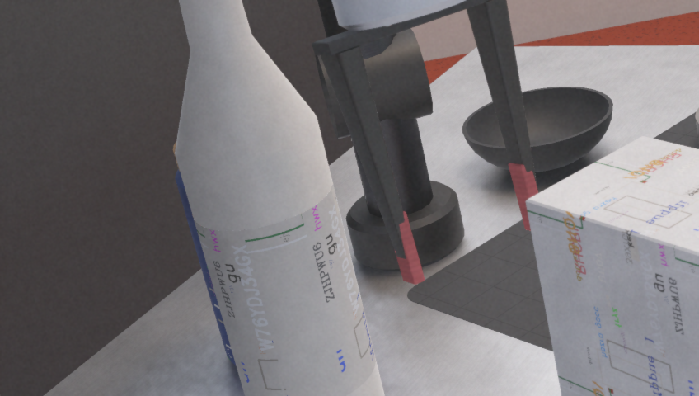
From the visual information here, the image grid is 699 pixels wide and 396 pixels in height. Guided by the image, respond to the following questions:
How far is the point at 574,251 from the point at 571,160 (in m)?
0.549

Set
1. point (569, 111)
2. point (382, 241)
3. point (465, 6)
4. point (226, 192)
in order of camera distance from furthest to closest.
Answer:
point (569, 111)
point (382, 241)
point (226, 192)
point (465, 6)

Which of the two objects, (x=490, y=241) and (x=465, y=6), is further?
(x=490, y=241)

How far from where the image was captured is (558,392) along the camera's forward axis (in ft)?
2.630

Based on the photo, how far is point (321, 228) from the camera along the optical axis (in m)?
0.738

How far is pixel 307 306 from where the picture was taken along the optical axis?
74.4cm

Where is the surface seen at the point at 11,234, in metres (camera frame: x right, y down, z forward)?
(-0.268, 0.029, 1.136)

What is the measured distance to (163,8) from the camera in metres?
1.267

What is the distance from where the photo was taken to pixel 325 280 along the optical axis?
0.745 meters

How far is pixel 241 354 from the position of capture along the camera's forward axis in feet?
2.521

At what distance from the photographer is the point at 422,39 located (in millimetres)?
3680

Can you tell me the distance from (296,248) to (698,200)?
0.280 metres

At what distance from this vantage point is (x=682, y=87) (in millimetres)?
1164

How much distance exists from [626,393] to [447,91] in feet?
2.518

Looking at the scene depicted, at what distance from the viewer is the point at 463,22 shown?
3654 millimetres

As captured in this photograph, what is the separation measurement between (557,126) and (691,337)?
25.72 inches

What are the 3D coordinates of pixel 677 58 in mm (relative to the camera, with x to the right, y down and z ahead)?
(281, -119, 1225)

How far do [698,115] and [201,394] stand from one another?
0.422m

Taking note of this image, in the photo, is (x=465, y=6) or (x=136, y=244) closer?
(x=465, y=6)

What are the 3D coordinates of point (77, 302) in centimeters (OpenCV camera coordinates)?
(-22.8, 8.7, 120.0)

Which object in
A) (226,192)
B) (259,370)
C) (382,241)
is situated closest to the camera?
(226,192)

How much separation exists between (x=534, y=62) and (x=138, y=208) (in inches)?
14.91

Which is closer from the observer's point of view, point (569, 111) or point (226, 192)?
point (226, 192)
